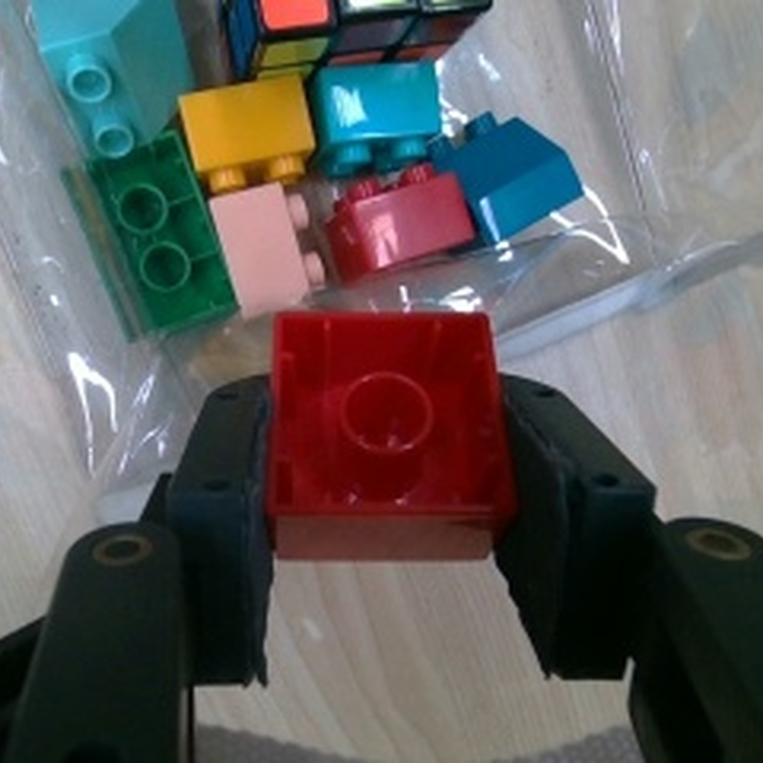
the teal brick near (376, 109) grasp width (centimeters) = 3.3
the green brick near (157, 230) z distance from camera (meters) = 0.180
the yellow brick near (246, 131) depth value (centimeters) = 17.3
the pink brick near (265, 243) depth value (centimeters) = 17.7
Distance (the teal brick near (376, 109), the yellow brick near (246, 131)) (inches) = 1.3
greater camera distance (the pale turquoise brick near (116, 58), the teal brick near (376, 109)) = teal brick
